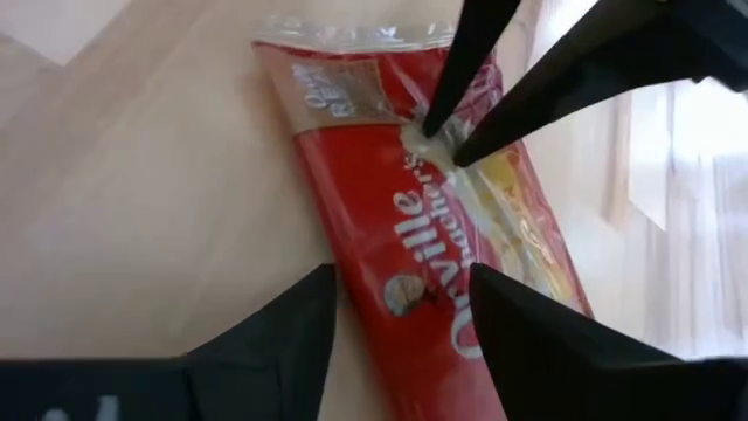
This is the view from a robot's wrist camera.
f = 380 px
* **end effector tip to the red popcorn bag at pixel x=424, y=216 distance:** 2 cm.
